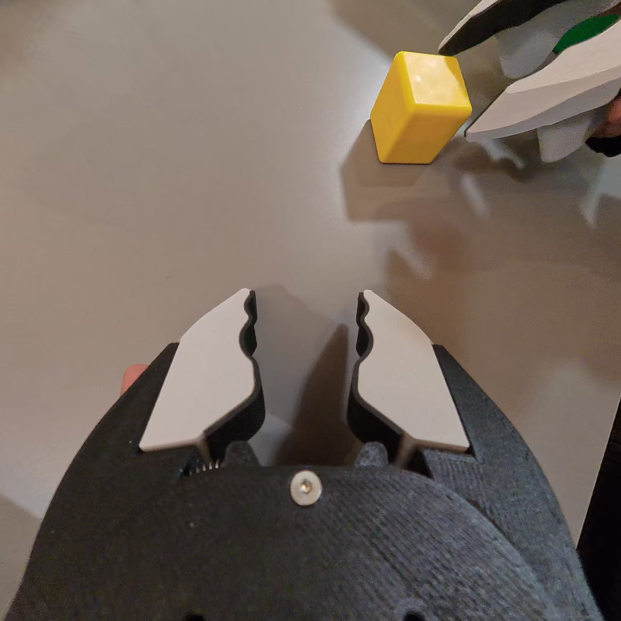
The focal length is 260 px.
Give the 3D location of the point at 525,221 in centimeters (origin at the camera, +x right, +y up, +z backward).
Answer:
(16.2, 6.7, -19.6)

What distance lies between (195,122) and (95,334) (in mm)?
140

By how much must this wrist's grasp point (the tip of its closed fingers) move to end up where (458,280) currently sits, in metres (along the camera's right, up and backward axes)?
(0.101, 0.011, -0.031)

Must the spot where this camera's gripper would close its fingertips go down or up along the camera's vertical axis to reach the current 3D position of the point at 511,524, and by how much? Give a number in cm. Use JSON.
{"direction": "down", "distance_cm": 4.9}

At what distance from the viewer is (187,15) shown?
0.590 ft

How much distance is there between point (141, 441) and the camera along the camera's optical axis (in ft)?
0.201

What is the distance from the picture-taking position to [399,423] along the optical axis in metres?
0.065

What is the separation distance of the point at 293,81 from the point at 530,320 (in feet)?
0.769

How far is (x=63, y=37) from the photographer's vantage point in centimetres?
16.0

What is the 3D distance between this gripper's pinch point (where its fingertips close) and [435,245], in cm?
9.9

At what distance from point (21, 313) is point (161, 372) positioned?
10.6 centimetres

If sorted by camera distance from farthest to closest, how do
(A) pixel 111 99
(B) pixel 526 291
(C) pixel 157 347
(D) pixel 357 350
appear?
(B) pixel 526 291, (A) pixel 111 99, (C) pixel 157 347, (D) pixel 357 350

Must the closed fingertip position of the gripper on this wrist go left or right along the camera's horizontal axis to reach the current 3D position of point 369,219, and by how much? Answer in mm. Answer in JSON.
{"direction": "right", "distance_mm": 40}

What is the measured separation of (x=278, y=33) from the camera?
7.52 inches

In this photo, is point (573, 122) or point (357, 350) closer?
point (357, 350)

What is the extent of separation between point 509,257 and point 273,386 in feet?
0.611

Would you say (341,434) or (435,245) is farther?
(435,245)

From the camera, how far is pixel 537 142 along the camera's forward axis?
0.216m

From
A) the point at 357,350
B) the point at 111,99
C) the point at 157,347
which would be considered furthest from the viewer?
the point at 111,99

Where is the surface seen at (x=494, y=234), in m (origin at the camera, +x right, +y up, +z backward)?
(0.133, 0.055, -0.189)

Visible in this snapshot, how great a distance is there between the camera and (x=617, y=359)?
0.184 metres

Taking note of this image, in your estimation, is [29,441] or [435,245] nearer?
[29,441]

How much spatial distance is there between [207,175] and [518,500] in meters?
0.191

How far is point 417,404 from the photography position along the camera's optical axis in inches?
2.76

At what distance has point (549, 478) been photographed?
0.512ft

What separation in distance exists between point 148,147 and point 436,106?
0.168 metres

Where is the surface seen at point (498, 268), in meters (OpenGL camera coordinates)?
(0.132, 0.029, -0.183)
